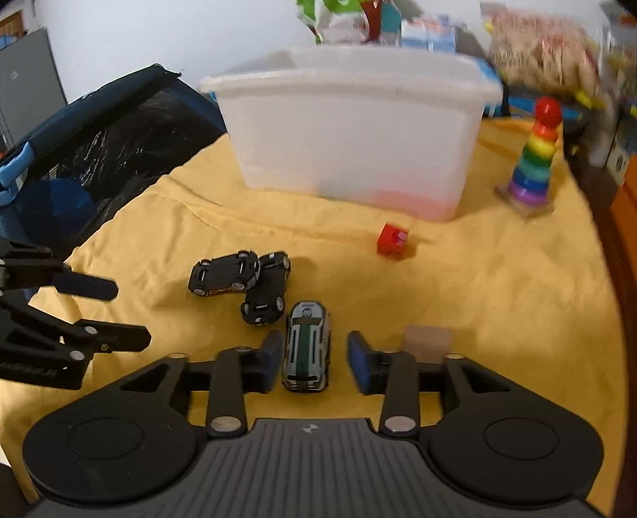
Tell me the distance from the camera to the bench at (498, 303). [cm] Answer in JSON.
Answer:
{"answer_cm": 19.4}
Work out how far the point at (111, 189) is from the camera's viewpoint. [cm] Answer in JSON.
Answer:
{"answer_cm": 71.9}
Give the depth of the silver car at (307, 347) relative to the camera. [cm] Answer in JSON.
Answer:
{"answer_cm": 14.6}
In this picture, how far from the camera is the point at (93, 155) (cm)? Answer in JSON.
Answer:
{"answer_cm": 69.7}
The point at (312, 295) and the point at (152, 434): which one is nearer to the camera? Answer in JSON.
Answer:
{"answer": "point at (152, 434)"}
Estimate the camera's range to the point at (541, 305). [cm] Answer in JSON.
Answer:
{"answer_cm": 18.2}
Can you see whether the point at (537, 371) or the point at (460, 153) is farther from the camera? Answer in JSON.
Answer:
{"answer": "point at (460, 153)"}
